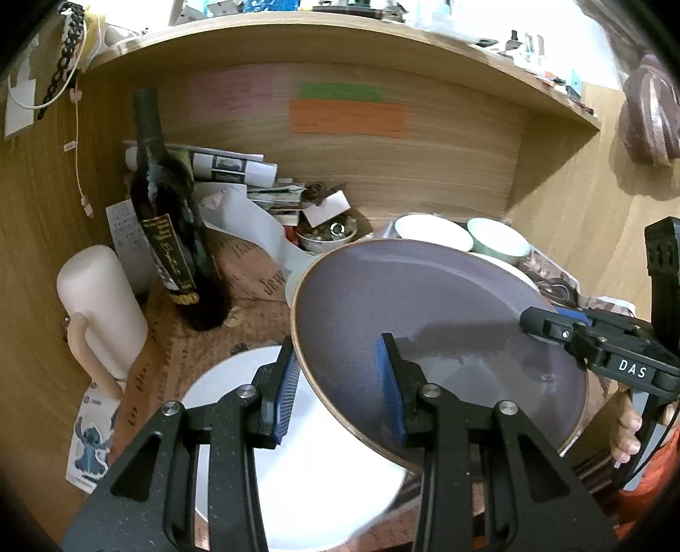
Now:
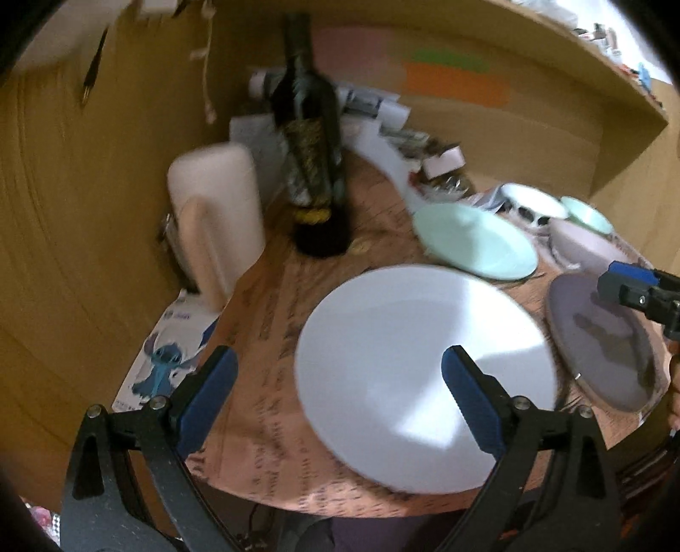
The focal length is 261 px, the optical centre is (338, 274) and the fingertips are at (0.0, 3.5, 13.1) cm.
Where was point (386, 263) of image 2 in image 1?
[255, 338]
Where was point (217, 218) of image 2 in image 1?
[99, 325]
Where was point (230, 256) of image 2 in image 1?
[118, 353]
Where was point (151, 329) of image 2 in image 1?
[77, 413]
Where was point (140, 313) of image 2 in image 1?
[65, 402]
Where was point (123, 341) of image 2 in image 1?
[58, 428]
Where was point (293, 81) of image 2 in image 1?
[146, 172]
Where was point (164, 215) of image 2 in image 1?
[63, 318]
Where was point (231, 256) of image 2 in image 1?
[119, 353]
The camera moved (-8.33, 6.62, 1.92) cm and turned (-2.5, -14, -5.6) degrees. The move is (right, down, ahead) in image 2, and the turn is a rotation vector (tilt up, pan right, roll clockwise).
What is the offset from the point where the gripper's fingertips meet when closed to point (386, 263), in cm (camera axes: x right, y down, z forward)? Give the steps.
Match in image 1: (255, 338)
Lens distortion: too large to triangulate
Depth by eye: about 28.9 cm
Right of the camera = (x - centre x) * depth / focal length = (386 - 338) * 28.9 / 261 = 5.3 cm
Down from the camera = (y - centre y) * depth / focal length = (263 - 274) * 28.9 / 261 = -1.2 cm
Offset = (right, down, depth) - fingertips = (5.3, -1.2, 28.9) - (0.0, 3.5, 13.1) = (5.3, -4.7, 15.8) cm
Between the fingers? no
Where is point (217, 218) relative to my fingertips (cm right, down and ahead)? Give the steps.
Match in image 1: (99, 325)
Lens distortion: too large to triangulate
Depth by eye: about 19.3 cm
Right of the camera: about -9.8 cm
Down from the camera: about -4.6 cm
Offset = (right, down, depth) - fingertips = (-9.8, -4.6, 19.3) - (0.0, 3.5, 13.1) = (-9.8, -8.1, 6.2) cm
Between the fingers? no
